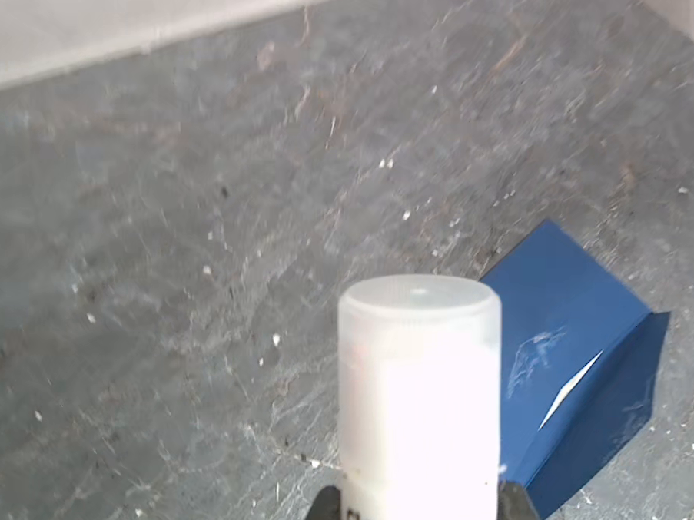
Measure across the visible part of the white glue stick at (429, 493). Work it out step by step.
Real span: about 2.3 cm
Endpoints: (341, 493), (496, 493)
Span in pixels = 496 - 341 = 155 px
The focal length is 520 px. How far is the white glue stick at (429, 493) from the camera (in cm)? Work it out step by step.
Distance from the camera = focal length * real span / span in pixels = 520 * 2.3 / 155 = 7.7 cm
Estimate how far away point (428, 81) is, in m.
0.516
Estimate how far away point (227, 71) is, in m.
0.470
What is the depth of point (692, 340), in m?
0.407
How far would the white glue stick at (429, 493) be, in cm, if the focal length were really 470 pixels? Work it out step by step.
Distance from the camera = focal length * real span / span in pixels = 470 * 2.3 / 155 = 7.0 cm
